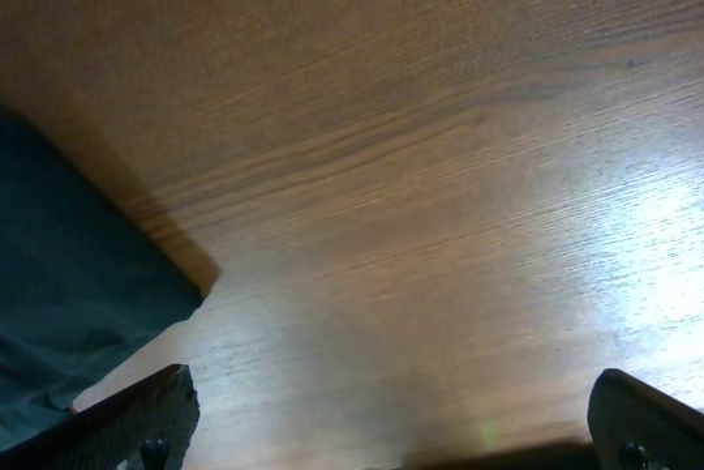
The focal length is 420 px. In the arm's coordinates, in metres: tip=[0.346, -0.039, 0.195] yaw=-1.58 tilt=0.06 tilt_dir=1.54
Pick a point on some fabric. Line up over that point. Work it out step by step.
Fabric: pixel (85, 291)
Going straight down, the gripper lands at: (413, 158)
Gap right in the image ≈ -0.245 m
Gap up in the image ≈ -0.100 m
Image right, in the arm's axes = (cos(yaw), sin(yaw)) = (cos(-1.58), sin(-1.58)) = (-0.009, -1.000)
Image up, in the arm's axes = (-sin(yaw), cos(yaw)) = (1.000, -0.009)
Move = gap right * image right + gap up * image up = -0.245 * (-0.009, -1.000) + (-0.100) * (1.000, -0.009) = (-0.098, 0.246) m
New position = tip + move = (0.346, -0.039) + (-0.098, 0.246) = (0.248, 0.207) m
Length of the move = sqrt((-0.098)^2 + 0.246^2) = 0.265 m
Lined up already (within 0.02 m)? 0.265 >= 0.02, so no
